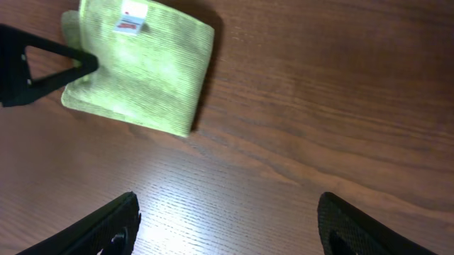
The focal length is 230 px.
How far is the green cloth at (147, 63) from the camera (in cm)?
26.4
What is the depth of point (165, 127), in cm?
25.2
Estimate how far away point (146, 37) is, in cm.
23.4
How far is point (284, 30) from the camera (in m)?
0.25
